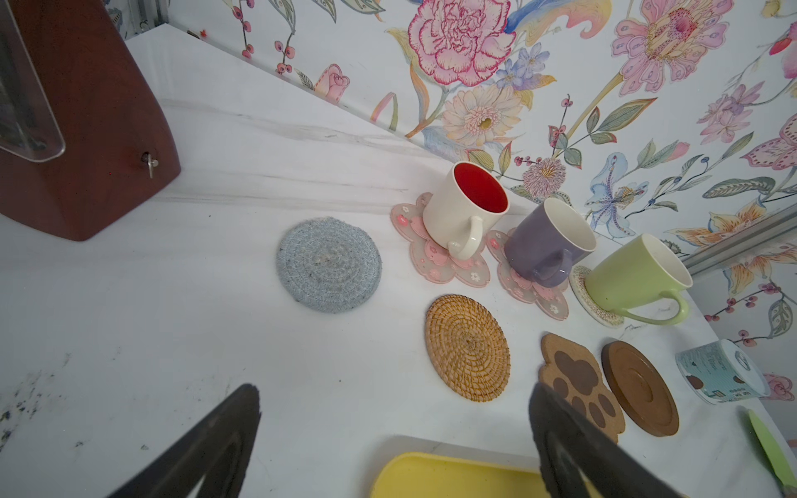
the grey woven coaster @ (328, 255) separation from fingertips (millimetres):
211
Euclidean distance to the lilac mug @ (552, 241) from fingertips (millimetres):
335
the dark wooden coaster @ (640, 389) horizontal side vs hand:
right
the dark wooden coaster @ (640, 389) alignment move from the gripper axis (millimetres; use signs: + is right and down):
[330, 243]
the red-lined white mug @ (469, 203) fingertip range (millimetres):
253
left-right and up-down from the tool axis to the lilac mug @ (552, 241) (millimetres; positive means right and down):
[205, 71]
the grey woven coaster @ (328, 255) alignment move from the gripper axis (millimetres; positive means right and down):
[-66, 53]
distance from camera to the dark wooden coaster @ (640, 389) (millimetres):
371
